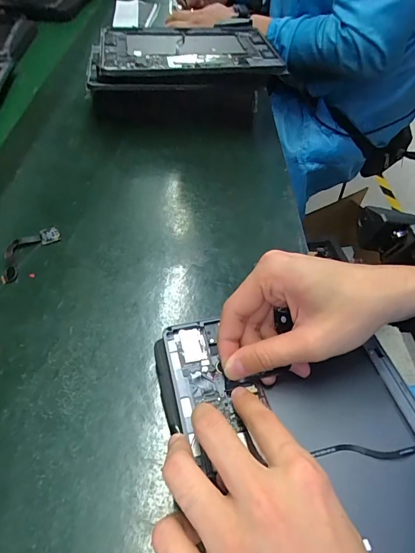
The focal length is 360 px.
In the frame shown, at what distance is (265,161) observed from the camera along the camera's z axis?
1.670ft

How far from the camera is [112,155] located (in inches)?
20.10

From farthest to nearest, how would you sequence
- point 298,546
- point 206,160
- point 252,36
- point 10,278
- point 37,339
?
1. point 252,36
2. point 206,160
3. point 10,278
4. point 37,339
5. point 298,546

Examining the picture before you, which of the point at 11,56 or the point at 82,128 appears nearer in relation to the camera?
the point at 82,128

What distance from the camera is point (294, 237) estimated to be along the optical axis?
0.415 metres

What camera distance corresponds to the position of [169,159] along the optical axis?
514 millimetres

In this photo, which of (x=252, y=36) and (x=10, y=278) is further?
(x=252, y=36)

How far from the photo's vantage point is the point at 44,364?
29.5 centimetres

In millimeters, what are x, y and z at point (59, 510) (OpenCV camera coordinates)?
(-94, 150, 233)

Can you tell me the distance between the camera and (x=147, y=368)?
299mm

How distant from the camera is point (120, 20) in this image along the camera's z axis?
0.959 m

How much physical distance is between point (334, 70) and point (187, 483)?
0.750 metres

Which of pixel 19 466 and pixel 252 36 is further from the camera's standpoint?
pixel 252 36

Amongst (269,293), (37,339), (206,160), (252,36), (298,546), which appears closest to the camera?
(298,546)

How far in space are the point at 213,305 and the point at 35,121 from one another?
41.8cm

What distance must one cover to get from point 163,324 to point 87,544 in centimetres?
16.3

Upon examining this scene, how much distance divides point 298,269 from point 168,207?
0.233 m

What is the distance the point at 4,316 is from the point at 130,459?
0.557ft

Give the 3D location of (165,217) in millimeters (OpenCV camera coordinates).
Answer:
(-49, -69, 421)

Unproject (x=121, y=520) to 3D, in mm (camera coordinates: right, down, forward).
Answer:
(-55, 154, 230)

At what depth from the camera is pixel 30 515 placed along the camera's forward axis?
23.0 centimetres

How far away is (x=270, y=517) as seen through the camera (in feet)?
0.512

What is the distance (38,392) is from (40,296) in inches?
3.79
